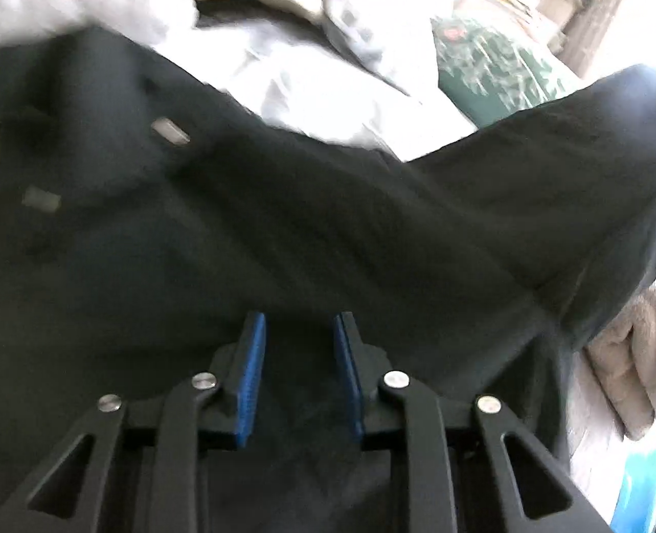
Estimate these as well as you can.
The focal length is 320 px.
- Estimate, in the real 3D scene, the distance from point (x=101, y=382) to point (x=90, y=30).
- approximately 7.4 inches
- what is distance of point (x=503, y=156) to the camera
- approximately 6.5 inches
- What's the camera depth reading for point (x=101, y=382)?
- approximately 3.6 inches
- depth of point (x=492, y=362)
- approximately 4.5 inches
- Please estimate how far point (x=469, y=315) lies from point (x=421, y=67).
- approximately 14.8 inches
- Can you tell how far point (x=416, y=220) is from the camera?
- approximately 5.2 inches
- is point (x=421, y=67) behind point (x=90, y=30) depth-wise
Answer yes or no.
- yes
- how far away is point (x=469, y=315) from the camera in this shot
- approximately 4.8 inches
